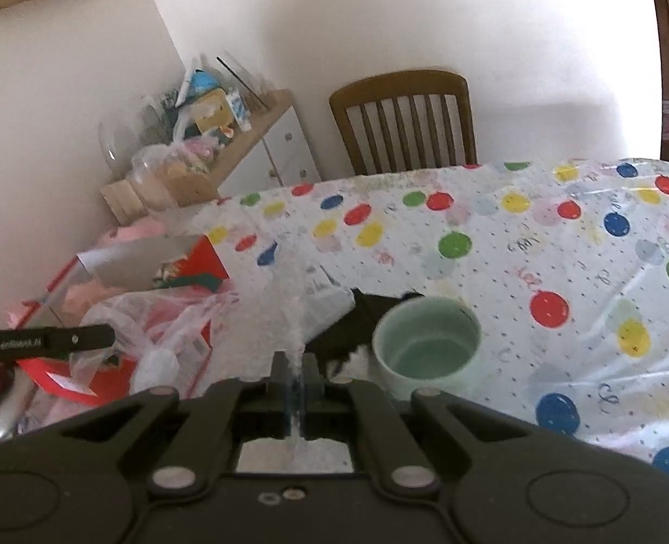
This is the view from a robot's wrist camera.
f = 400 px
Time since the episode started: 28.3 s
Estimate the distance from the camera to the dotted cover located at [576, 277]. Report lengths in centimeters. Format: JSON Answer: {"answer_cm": 38.9}
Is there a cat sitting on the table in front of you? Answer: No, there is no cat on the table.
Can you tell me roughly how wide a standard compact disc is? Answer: A standard compact disc is about 12 centimetres across.
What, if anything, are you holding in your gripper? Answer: I seem to be holding a piece of clear, crinkled plastic between my fingers.
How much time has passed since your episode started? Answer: 28.3 seconds have passed since the episode started.
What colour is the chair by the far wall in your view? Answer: The chair is brown.
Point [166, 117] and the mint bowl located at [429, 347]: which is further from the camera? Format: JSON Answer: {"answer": "point [166, 117]"}
